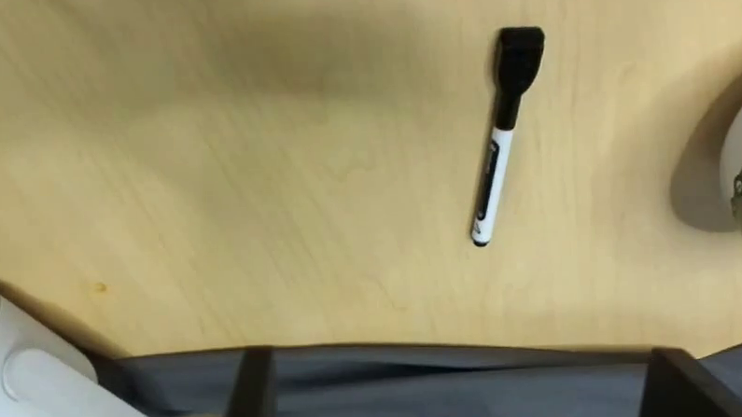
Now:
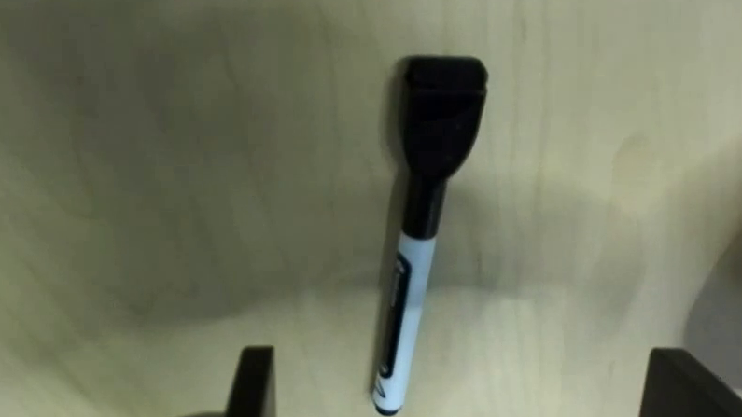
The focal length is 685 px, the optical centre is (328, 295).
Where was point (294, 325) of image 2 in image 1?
[427, 186]
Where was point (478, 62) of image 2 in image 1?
[540, 29]
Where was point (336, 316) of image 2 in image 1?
[452, 180]
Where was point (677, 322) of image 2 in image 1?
[664, 182]
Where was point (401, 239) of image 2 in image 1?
[494, 131]
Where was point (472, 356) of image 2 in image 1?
[534, 208]
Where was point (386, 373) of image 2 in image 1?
[481, 217]
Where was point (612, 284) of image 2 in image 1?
[621, 158]
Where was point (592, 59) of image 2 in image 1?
[602, 24]
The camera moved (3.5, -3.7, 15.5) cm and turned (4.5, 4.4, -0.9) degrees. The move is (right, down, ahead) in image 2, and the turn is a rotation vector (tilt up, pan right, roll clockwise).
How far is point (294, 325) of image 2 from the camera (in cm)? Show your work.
Same point in image 1: (427, 186)
Lens distortion: small
With the camera's turn undone = (427, 186) rotated by (-4.5, -4.4, 0.9) degrees = (374, 242)
Disparity in y = 242 − 325 = -83 px
Pixels from centre = 242 − 295 = -53 px
Depth = (focal length × move down − pixels from centre × move ahead) ÷ disparity = (685 × (-3.7) − (-53) × 15.5) ÷ (-83) = (-2534.5 − (-821.5)) ÷ (-83) = -1713 ÷ (-83) = 20.6 cm
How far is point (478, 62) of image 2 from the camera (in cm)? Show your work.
Same point in image 1: (540, 29)
Lens distortion: small
With the camera's turn undone = (540, 29) rotated by (-4.5, -4.4, 0.9) degrees = (482, 97)
Disparity in y = 97 − 62 = 35 px
Pixels from centre = 97 − 295 = -198 px
Depth = (focal length × move down − pixels from centre × move ahead) ÷ disparity = (685 × (-3.7) − (-198) × 15.5) ÷ 35 = (-2534.5 − (-3069)) ÷ 35 = 534.5 ÷ 35 = 15.3 cm
